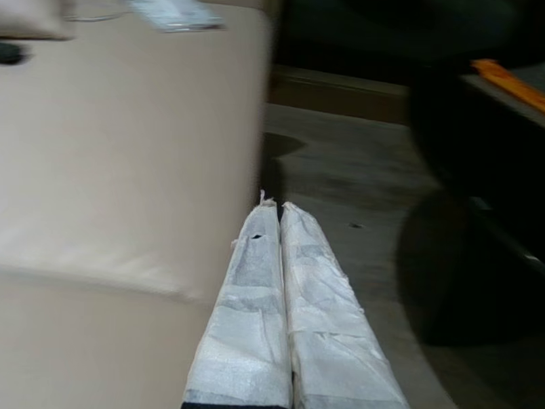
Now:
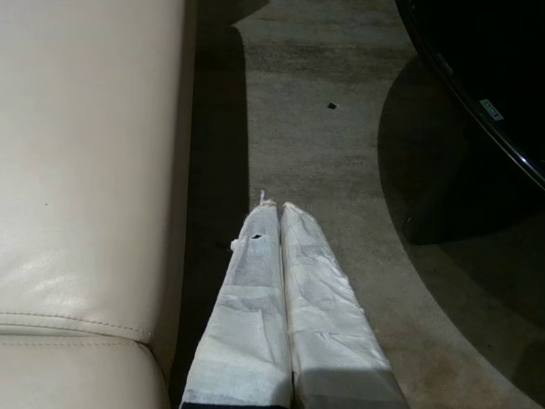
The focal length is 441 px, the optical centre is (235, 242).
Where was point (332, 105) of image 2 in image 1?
[356, 225]
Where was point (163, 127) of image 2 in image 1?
[245, 187]
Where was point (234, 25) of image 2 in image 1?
[278, 158]
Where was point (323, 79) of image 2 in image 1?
[349, 205]
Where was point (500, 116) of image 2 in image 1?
[489, 207]
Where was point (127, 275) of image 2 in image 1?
[218, 269]
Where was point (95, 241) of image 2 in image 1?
[198, 245]
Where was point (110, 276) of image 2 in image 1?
[207, 267]
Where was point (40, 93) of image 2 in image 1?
[166, 157]
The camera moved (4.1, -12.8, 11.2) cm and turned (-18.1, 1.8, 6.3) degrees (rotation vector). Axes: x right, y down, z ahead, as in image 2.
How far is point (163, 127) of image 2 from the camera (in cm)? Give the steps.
Match in image 1: (245, 187)
Lens distortion: small
Without the rotation = (245, 187) rotated by (18.1, -1.8, -6.3) degrees = (216, 35)
Parallax in y = 35 − 127 = -92 px
Pixels from centre = 35 − 242 = -207 px
Depth = (focal length × move down − pixels from centre × move ahead) ÷ parallax = (441 × (-12.8) − (-207) × 11.2) ÷ (-92) = (-5644.8 − (-2318.4)) ÷ (-92) = -3326.4 ÷ (-92) = 36.2 cm
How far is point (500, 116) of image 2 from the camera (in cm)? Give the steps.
Match in image 1: (489, 207)
Lens distortion: small
Without the rotation = (489, 207) rotated by (18.1, -1.8, -6.3) degrees = (479, 30)
Parallax in y = 30 − 116 = -86 px
Pixels from centre = 30 − 242 = -212 px
Depth = (focal length × move down − pixels from centre × move ahead) ÷ parallax = (441 × (-12.8) − (-212) × 11.2) ÷ (-86) = (-5644.8 − (-2374.4)) ÷ (-86) = -3270.4 ÷ (-86) = 38.0 cm
